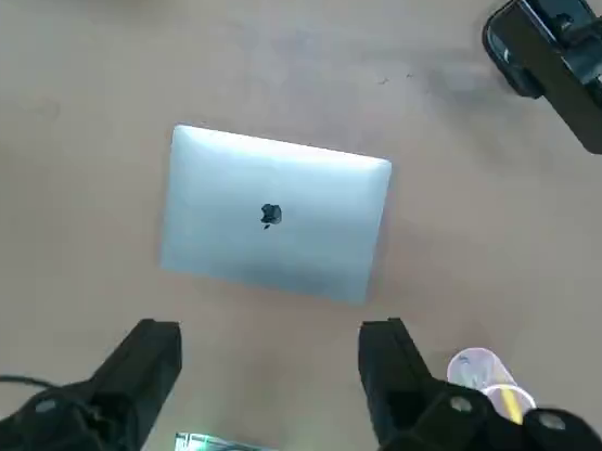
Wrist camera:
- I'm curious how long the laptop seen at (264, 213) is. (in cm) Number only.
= 30.3
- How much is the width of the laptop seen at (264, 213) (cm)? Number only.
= 21.2
